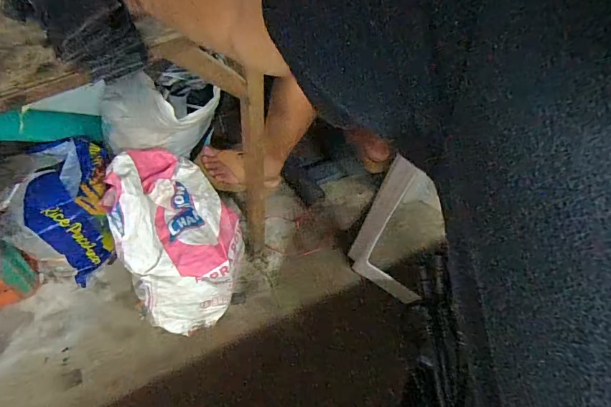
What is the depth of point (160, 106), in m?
0.946
